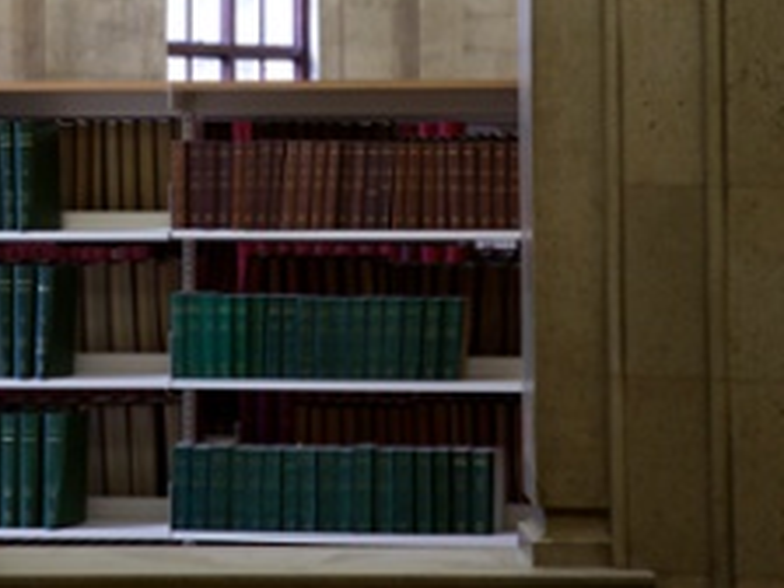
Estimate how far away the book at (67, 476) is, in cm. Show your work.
Edges: (64, 409), (64, 528)
True span: about 33.7 cm
Span in pixels = 528 - 409 = 119 px
Focal length: about 2570 px
Depth = focal length * true span / span in pixels = 2570 * 33.7 / 119 = 727.8 cm
